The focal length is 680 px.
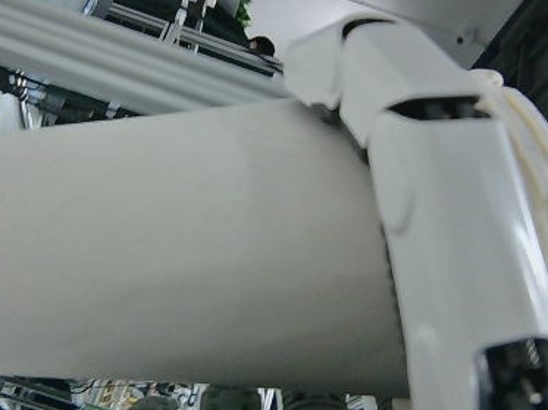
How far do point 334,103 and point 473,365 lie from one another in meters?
0.058

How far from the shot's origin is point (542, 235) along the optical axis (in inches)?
4.21

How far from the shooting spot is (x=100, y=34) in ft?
1.902

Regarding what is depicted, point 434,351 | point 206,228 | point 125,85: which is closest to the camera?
point 434,351

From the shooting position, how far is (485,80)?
0.109 m

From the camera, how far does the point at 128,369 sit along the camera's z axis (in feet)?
0.437

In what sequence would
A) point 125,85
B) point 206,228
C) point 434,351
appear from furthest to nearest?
1. point 125,85
2. point 206,228
3. point 434,351

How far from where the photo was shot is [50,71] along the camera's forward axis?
58.2cm

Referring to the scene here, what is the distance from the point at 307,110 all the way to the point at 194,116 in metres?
0.023

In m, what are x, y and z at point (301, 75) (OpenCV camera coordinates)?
(0.005, -0.025, 0.133)

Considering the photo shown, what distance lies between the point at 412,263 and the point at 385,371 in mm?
45

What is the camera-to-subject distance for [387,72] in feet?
0.362

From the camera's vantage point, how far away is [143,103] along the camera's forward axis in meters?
0.594

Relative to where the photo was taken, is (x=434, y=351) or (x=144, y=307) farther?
(x=144, y=307)

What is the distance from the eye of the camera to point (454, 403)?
0.270ft

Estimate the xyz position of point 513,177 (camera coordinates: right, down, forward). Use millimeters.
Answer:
(33, -4, 96)

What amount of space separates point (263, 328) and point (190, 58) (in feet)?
1.619

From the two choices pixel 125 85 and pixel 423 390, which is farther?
pixel 125 85

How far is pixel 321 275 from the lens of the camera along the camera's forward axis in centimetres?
12.1

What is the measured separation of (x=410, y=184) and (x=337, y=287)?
32 mm

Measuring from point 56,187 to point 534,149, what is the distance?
8.6cm

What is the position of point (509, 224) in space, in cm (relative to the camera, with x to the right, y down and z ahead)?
(3.0, 0.2, 9.0)

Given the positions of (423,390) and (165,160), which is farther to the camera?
(165,160)
